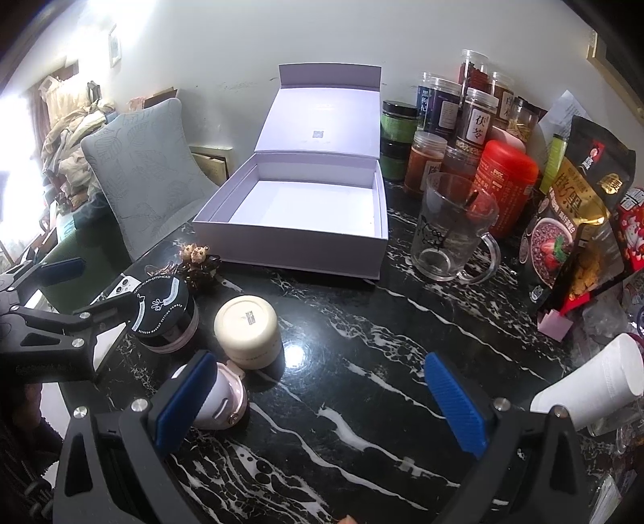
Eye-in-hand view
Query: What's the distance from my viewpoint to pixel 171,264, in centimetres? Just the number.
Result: 29.6
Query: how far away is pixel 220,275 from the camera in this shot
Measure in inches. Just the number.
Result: 11.2
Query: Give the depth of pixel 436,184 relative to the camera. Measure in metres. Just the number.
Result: 0.249
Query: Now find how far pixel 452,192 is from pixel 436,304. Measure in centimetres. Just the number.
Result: 13.9
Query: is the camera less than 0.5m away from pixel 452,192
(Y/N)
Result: Y
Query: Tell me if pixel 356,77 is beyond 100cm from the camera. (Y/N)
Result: N
